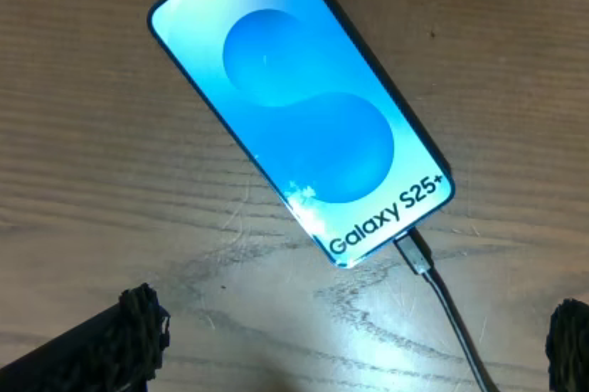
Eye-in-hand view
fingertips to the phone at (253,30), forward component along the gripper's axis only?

about 146mm

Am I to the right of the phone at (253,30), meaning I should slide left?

yes

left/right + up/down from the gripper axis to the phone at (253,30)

left: 47mm and up: 34mm

